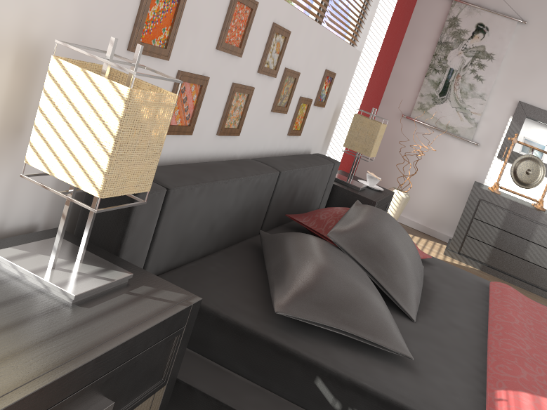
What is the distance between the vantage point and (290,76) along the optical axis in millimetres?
2781

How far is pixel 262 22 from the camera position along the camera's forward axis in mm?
2288

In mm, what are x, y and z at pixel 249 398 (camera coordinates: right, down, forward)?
(-60, 485, 1555)

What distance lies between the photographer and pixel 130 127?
1.16 metres

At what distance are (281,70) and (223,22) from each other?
2.23ft

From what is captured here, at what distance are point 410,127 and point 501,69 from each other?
898mm

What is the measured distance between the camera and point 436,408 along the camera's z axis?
1.56m

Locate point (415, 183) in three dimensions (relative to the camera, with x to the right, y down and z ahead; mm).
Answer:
(1275, -193, 5547)

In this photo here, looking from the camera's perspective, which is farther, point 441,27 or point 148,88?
point 441,27

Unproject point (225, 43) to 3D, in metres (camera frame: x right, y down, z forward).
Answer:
(-0.16, -0.52, 2.05)

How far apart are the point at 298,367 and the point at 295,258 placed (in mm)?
412

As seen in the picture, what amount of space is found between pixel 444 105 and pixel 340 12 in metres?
1.69

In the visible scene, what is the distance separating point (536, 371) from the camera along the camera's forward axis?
1.98m

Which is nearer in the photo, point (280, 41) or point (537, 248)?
point (280, 41)

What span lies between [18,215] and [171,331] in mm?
459

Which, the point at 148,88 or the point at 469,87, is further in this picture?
the point at 469,87

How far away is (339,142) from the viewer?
16.2 ft

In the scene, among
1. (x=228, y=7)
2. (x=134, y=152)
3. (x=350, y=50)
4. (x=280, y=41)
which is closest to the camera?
(x=134, y=152)

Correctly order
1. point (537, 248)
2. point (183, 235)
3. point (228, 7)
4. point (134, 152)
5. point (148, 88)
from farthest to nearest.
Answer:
point (537, 248), point (228, 7), point (183, 235), point (148, 88), point (134, 152)

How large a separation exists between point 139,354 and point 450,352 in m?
1.15

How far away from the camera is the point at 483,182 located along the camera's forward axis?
5349mm

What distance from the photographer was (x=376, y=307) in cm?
182

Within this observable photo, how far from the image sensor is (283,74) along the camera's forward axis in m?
2.69
